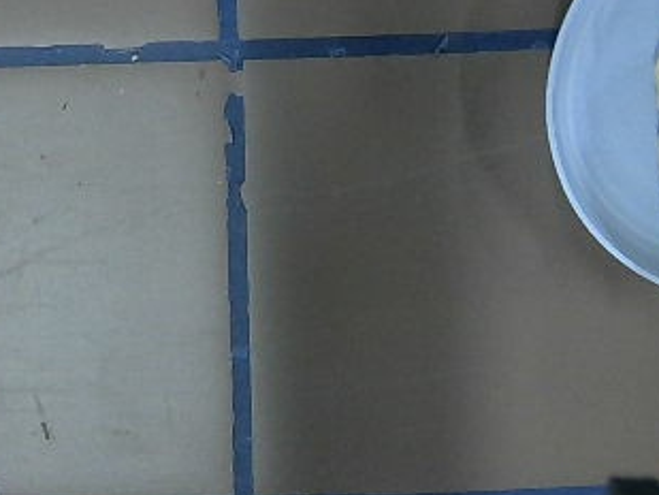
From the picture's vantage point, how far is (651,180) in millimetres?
516

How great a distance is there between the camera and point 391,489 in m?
0.54

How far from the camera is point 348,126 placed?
497mm

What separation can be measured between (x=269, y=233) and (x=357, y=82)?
0.289 feet

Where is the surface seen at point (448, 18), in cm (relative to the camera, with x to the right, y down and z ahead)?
(5.9, -11.3, 49.0)

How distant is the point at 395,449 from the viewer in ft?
1.76

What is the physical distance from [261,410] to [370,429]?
58mm

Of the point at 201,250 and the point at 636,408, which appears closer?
the point at 201,250

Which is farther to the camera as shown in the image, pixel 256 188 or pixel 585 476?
pixel 585 476

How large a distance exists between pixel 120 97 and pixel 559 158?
0.21 metres

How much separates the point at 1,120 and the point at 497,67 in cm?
24.9

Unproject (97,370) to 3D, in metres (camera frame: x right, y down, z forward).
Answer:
(-0.120, 0.064, 0.511)

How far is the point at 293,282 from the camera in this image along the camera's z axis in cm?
51.2

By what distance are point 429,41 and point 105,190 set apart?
7.02 inches

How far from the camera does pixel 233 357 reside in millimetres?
517

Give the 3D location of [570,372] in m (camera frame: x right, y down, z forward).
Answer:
(0.123, 0.063, 0.538)

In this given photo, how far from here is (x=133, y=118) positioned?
48.3cm

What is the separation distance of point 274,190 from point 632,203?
179 millimetres

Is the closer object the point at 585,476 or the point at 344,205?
the point at 344,205

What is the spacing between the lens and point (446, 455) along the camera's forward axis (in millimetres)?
541

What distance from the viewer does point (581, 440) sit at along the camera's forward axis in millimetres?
547
